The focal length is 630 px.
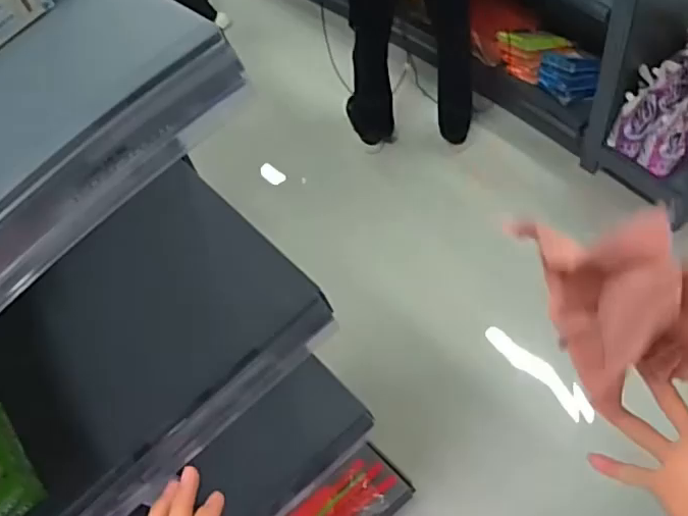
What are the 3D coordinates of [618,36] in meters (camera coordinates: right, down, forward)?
(0.730, -0.610, 1.495)

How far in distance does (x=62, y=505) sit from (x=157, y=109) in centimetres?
41.7

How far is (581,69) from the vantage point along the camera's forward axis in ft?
6.277

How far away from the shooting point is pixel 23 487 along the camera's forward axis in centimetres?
51.1

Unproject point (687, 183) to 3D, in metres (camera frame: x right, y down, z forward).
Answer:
(1.116, -0.268, 1.814)

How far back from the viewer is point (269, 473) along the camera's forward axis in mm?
1069

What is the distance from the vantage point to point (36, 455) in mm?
559

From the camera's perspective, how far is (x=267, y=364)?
58.9 cm

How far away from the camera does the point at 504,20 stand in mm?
2097

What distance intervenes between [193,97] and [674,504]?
1.520 ft

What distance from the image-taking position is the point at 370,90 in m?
1.949

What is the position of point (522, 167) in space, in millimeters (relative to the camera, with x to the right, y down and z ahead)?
(612, -320, 2081)

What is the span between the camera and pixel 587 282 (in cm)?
54.1

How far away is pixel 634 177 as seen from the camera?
1.876 meters
